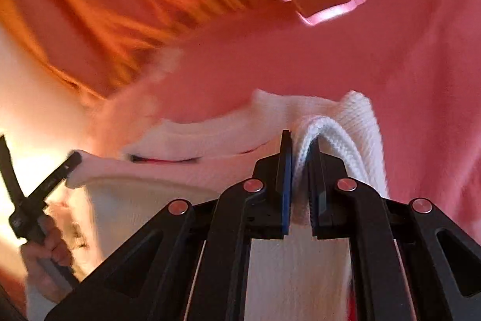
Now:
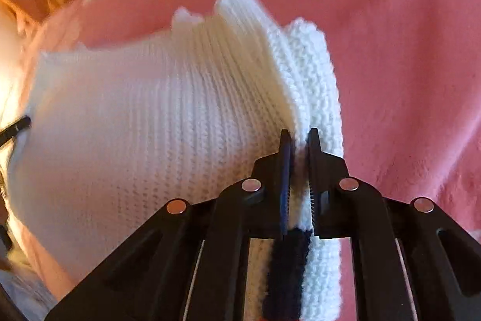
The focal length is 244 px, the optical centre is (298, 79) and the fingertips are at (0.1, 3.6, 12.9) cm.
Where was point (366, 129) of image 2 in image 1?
[403, 161]
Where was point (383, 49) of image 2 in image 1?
[411, 103]
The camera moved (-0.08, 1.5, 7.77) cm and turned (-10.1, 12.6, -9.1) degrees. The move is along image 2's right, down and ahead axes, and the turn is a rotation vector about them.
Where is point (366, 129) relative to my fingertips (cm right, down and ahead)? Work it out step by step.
Same point in image 1: (403, 161)
Lens distortion: too large to triangulate
Depth: about 13.9 cm
Right of the camera: about 4.0 cm
Down from the camera: about 3.0 cm
Offset = (right, down, depth) - fingertips = (4.0, 3.0, 13.9) - (0.1, 3.6, 12.9) = (3.9, -0.6, 1.0) cm
Between the fingers? maybe
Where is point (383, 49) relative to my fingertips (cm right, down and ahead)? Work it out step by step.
Same point in image 1: (411, 103)
Lens distortion: too large to triangulate
Depth: about 16.1 cm
Right of the camera: about 5.9 cm
Down from the camera: about -2.1 cm
Offset = (right, down, depth) - fingertips = (5.9, -2.1, 16.1) - (0.1, 3.6, 12.9) = (5.8, -5.7, 3.2) cm
Between the fingers? no
